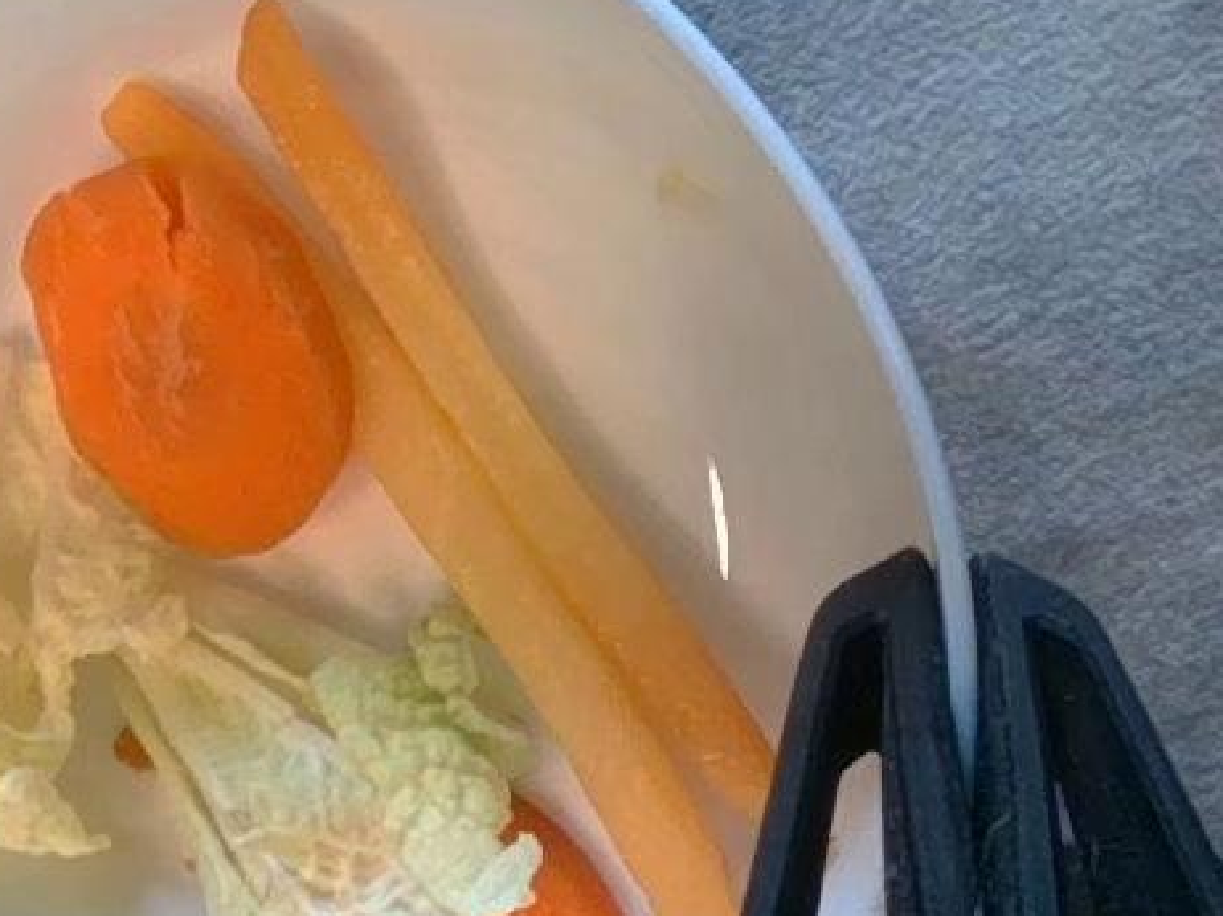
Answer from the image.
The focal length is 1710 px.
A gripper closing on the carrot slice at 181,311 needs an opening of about 2.6 centimetres.
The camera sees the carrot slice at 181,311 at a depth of 14.8 centimetres.
